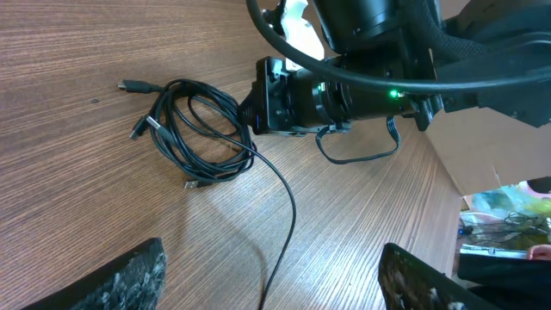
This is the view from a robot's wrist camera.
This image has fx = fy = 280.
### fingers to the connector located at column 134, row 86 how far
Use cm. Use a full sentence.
The Euclidean distance from the gripper fingertips to the connector located at column 134, row 86 is 25.0 cm.

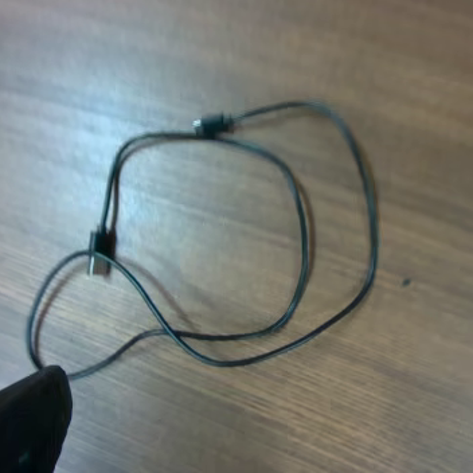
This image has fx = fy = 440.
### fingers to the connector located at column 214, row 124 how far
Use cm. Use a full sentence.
The Euclidean distance from the gripper fingertips to the connector located at column 214, row 124 is 22.4 cm.

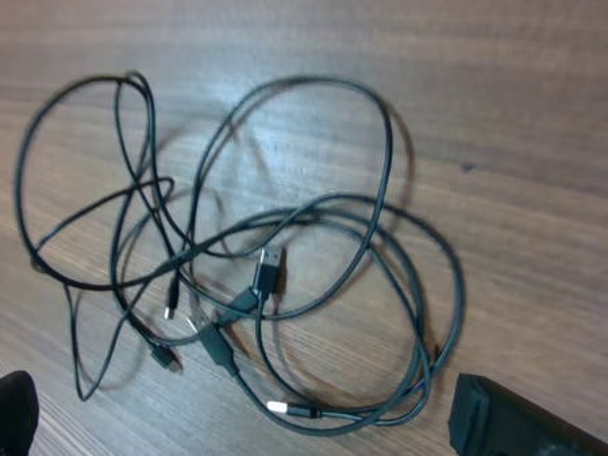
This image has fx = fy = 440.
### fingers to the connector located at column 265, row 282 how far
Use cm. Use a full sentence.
The Euclidean distance from the gripper fingertips to the connector located at column 265, row 282 is 17.9 cm.

